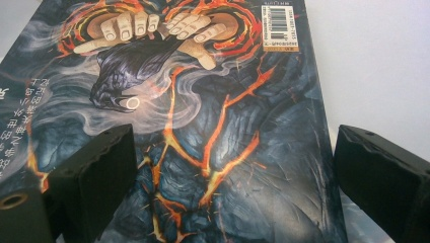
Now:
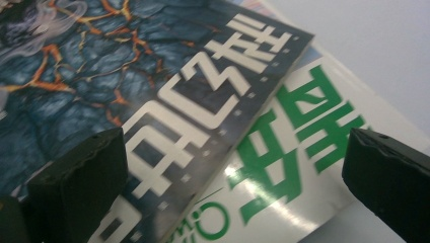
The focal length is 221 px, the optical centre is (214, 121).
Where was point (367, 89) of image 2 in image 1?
out of view
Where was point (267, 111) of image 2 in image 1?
out of view
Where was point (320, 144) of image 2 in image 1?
out of view
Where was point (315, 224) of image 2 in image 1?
out of view
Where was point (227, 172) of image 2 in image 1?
out of view
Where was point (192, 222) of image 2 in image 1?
out of view
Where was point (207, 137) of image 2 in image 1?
out of view
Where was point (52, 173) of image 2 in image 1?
on the gripper
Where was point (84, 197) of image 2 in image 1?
on the gripper
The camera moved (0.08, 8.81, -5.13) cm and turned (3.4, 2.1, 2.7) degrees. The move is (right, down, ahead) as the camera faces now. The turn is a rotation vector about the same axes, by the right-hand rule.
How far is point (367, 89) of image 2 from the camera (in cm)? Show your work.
Same point in image 1: out of view, so can't triangulate
Depth ~ 12.6 cm
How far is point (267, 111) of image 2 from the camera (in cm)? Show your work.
Same point in image 1: out of view, so can't triangulate
Depth ~ 12.1 cm
